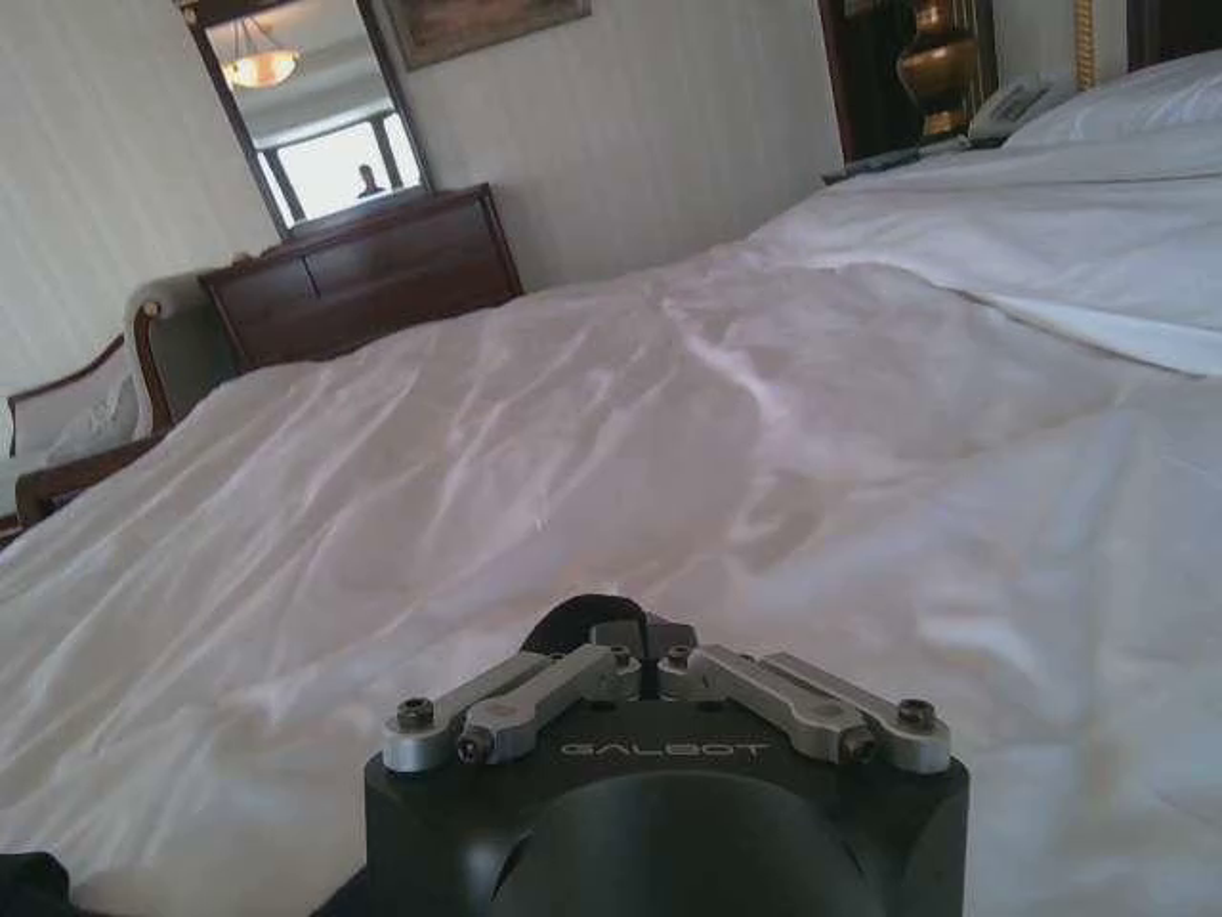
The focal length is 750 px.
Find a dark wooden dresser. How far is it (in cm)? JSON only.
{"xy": [430, 258], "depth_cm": 281.8}
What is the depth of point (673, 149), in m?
3.25
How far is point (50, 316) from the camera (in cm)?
318.6
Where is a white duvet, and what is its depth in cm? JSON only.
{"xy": [778, 438], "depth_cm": 53.9}
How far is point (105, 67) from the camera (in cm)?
290.6
